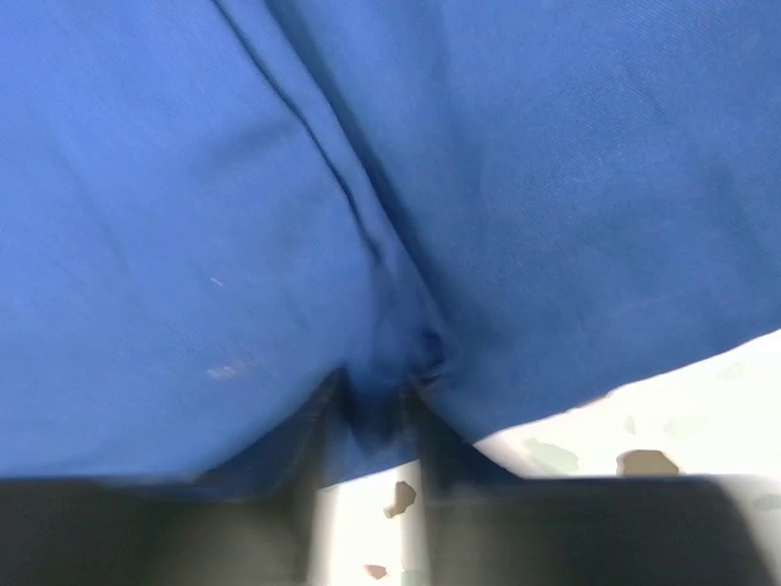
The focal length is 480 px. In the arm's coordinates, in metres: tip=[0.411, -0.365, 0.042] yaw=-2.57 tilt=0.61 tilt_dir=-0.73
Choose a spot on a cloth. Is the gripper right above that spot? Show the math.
Cloth: pixel (505, 204)
Going straight down, the gripper lands at: (377, 365)
Error right in the picture ≈ 0.038 m
Error up in the picture ≈ 0.053 m
Picture right, in the arm's axes = (cos(yaw), sin(yaw)) = (cos(-2.57), sin(-2.57)) = (-0.841, -0.541)
Picture up, in the arm's axes = (-sin(yaw), cos(yaw)) = (0.541, -0.841)
Move = error right · picture right + error up · picture up = 0.038 · (-0.841, -0.541) + 0.053 · (0.541, -0.841) = (-0.003, -0.065) m
Target = tip + move = (0.411, -0.365) + (-0.003, -0.065) = (0.408, -0.430) m
Distance to move = √((-0.003)² + (-0.065)²) = 0.065 m
Lined up (within 0.02 m)? 0.065 ≥ 0.02, so no
